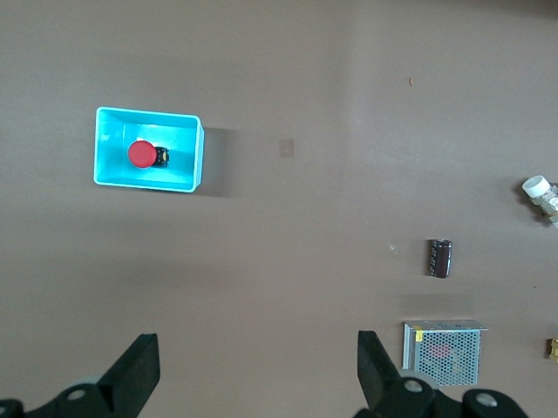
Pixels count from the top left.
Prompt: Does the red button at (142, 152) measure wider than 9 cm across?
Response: No

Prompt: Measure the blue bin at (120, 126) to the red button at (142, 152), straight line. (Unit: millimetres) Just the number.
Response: 94

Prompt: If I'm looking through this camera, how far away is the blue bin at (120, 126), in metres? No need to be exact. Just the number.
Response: 0.52

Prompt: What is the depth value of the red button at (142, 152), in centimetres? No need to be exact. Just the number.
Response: 47

